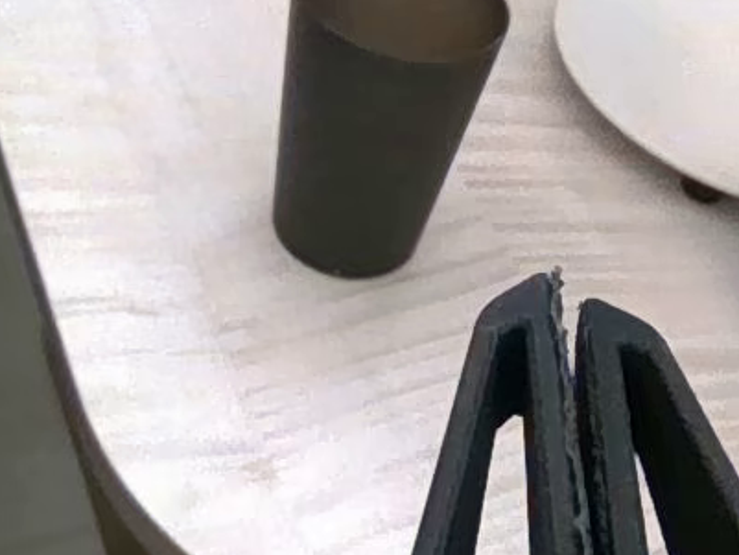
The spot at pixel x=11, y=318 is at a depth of 140 centimeters.
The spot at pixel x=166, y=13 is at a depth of 58 centimeters.
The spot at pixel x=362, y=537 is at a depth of 40 centimeters.
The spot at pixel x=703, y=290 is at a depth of 52 centimeters.
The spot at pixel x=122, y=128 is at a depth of 51 centimeters.
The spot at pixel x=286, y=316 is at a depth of 46 centimeters.
